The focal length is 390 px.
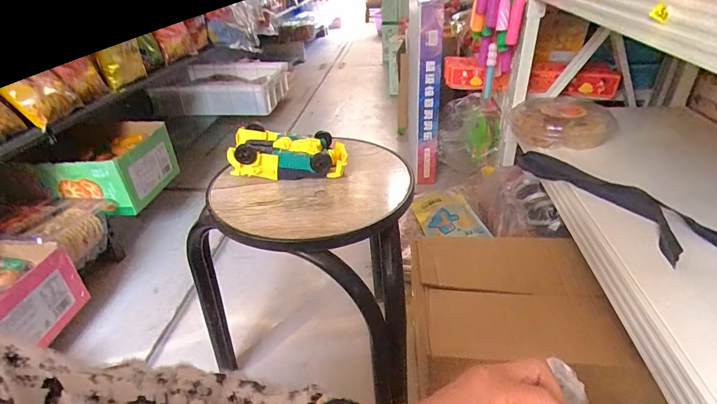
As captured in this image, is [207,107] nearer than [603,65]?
No

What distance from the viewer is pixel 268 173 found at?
53.0cm

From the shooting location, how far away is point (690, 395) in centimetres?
37.4

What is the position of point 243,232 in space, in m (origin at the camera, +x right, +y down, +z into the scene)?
(-0.132, 0.035, 0.449)

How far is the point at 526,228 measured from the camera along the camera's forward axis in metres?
0.798

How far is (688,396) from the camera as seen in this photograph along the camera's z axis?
1.228 ft

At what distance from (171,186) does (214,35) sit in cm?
85.1

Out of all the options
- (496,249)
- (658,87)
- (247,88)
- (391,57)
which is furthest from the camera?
(391,57)

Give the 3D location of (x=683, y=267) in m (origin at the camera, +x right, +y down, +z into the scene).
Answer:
(0.398, 0.080, 0.481)

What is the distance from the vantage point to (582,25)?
102.3 centimetres

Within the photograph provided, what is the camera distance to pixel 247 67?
2044 millimetres

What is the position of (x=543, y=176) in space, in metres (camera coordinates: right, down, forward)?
(0.327, -0.044, 0.696)

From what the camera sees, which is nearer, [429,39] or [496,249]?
[496,249]

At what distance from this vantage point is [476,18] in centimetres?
85.8

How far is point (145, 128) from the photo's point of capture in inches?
46.61

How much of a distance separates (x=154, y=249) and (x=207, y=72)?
4.300ft

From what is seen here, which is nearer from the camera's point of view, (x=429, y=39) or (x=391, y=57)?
(x=429, y=39)

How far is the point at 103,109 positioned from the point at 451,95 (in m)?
1.037

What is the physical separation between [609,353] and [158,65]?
1649 mm

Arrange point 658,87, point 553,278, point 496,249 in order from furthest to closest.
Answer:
point 658,87 → point 496,249 → point 553,278

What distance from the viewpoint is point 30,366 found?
0.227 metres

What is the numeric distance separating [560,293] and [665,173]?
280 millimetres

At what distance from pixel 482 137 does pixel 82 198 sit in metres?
1.096
